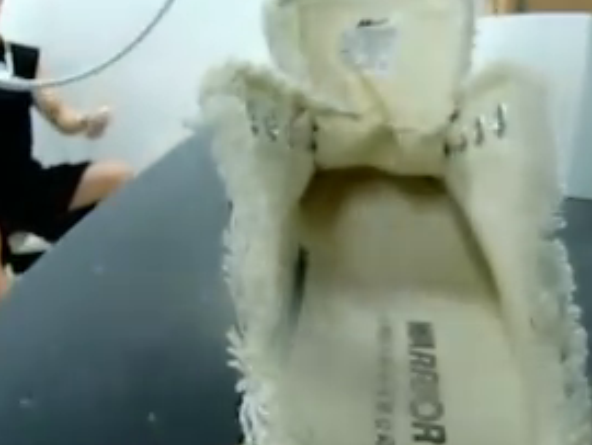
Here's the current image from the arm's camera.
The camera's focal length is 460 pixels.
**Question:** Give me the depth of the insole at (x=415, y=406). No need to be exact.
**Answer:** 11 centimetres

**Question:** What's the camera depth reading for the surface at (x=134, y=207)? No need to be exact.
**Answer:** 33 centimetres

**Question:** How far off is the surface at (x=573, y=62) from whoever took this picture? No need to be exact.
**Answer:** 29 centimetres

